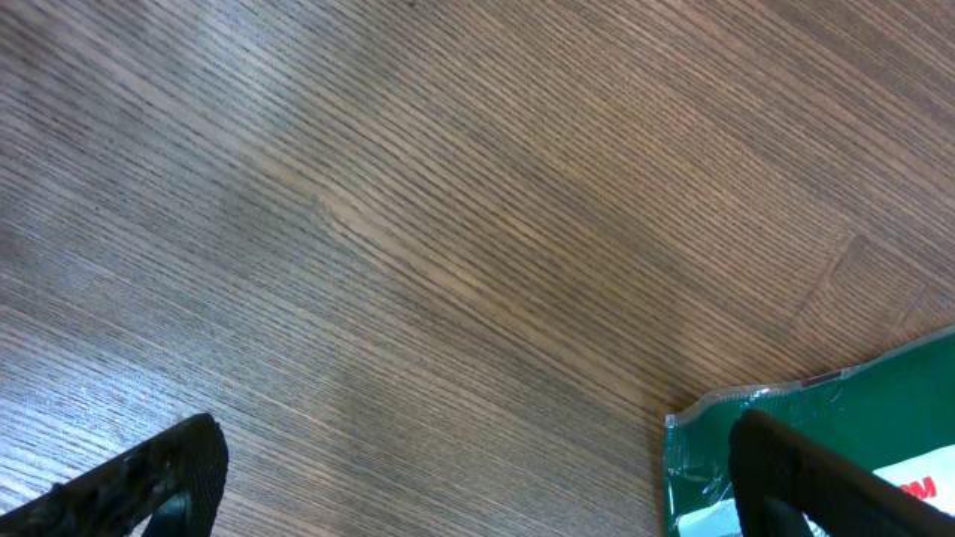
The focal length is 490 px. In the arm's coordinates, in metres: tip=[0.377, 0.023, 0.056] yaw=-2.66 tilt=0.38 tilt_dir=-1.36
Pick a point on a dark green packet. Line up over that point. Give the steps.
Dark green packet: pixel (873, 409)
Spot straight below the gripper: (454, 349)
Error right in the picture ≈ 0.150 m
Error up in the picture ≈ -0.022 m
Picture right, in the arm's axes = (cos(yaw), sin(yaw)) = (cos(-2.66), sin(-2.66)) = (-0.886, -0.463)
Picture up, in the arm's axes = (-sin(yaw), cos(yaw)) = (0.463, -0.886)
Move = error right * picture right + error up * picture up = 0.150 * (-0.886, -0.463) + (-0.022) * (0.463, -0.886) = (-0.143, -0.050) m
Target = tip + move = (0.377, 0.023) + (-0.143, -0.050) = (0.234, -0.027) m
Distance to move = sqrt((-0.143)^2 + (-0.050)^2) = 0.151 m
Lined up before moving (within 0.02 m)? 0.151 >= 0.02, so no
